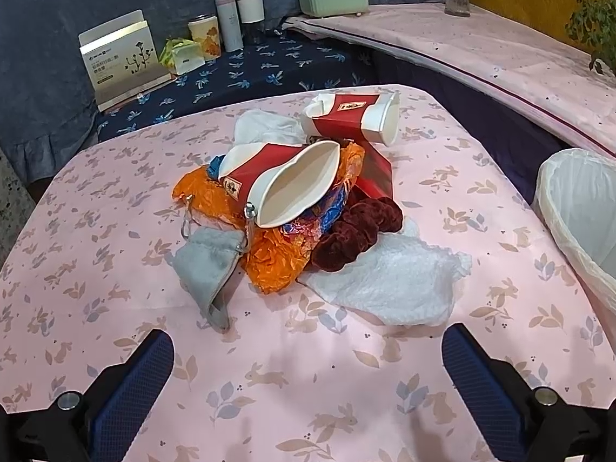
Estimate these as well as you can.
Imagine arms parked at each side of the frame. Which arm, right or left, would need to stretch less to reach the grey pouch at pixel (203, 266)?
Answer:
left
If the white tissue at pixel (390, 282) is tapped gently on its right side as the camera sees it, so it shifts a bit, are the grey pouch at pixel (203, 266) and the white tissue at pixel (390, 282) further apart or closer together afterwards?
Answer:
closer together
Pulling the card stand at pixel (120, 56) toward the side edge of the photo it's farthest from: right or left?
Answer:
right
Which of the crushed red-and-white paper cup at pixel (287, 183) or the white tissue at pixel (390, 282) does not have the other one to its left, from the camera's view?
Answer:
the crushed red-and-white paper cup
